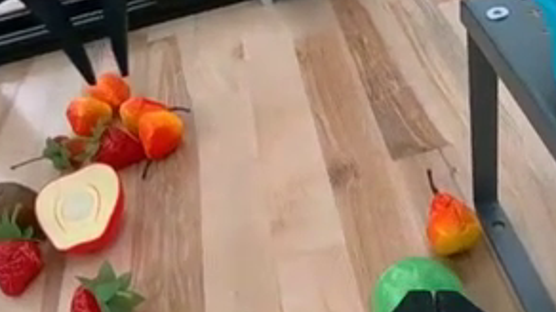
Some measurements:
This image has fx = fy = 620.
Quick check: how far is the surface at 86,240 from the surface at 526,71?
Answer: 11.4 inches
Quick check: how far is the surface at 461,155 from the surface at 347,59?
Answer: 6.2 inches
Quick check: how far is the surface at 520,309 from the surface at 303,242?
Answer: 5.4 inches
Which would the camera see as farther away: the surface at 520,309 or the surface at 303,242?
Answer: the surface at 303,242
Between the surface at 311,69 and the surface at 461,155, which is at greater depth?
Answer: the surface at 311,69
Is the surface at 86,240 more remote from the camera than the surface at 526,71?
Answer: yes
Please report the distance between the lens and the surface at 347,59.
Answer: 20.5 inches
